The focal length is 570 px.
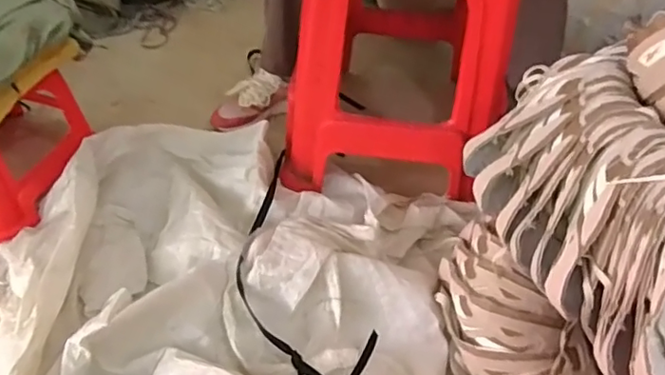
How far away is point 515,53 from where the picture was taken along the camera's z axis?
104.0 centimetres

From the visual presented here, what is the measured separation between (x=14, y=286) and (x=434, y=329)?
2.153 feet

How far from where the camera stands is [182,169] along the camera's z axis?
1079 millimetres

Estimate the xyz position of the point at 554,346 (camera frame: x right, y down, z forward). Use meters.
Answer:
(0.282, 0.203, 0.721)

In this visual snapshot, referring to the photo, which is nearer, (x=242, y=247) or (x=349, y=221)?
(x=242, y=247)

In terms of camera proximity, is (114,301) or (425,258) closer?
(114,301)

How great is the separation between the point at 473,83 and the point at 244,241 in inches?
17.17

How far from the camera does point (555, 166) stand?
2.331ft

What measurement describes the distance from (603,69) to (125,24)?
1195 mm

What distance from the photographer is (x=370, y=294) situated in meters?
0.848

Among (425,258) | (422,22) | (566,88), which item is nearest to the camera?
(566,88)

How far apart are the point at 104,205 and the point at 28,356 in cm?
30.2

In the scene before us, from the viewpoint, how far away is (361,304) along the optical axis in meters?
0.844

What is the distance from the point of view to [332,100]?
0.947 metres

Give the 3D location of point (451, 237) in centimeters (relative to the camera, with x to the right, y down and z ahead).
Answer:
(20.3, 8.6, 97.0)

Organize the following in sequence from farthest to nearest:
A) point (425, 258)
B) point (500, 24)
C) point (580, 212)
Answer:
point (425, 258)
point (500, 24)
point (580, 212)

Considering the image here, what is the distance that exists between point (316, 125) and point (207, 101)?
0.549m

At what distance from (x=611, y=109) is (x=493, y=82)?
0.215 m

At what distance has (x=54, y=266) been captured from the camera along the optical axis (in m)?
0.825

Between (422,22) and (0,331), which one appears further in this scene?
(422,22)

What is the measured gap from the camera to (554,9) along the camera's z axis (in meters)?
1.018

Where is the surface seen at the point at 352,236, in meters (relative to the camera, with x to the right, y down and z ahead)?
(0.033, 0.080, 0.914)

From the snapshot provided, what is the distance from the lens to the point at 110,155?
102.2 cm
